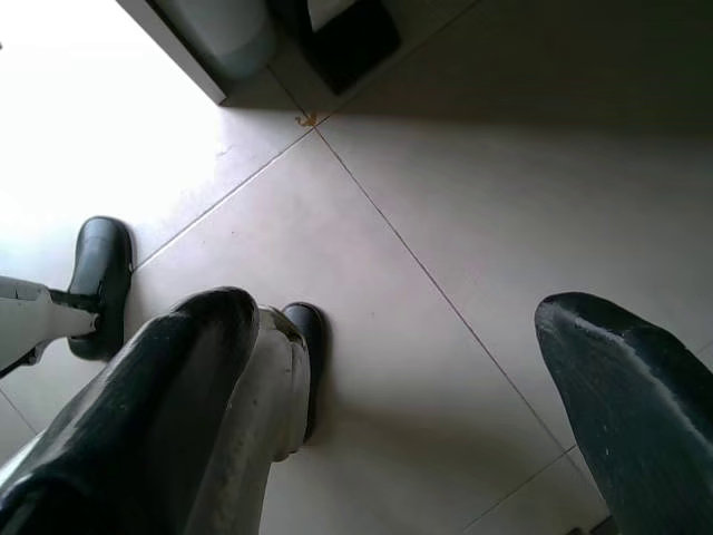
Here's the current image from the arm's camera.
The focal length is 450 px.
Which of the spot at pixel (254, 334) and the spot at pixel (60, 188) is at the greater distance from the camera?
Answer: It's the spot at pixel (60, 188).
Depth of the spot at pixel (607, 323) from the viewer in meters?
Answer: 0.08 m or so.
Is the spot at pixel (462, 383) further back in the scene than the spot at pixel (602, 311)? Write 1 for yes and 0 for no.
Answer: 1
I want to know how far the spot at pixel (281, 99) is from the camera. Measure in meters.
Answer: I'd say 0.62 m.
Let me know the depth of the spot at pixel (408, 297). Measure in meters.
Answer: The spot at pixel (408, 297) sits about 0.63 m away.
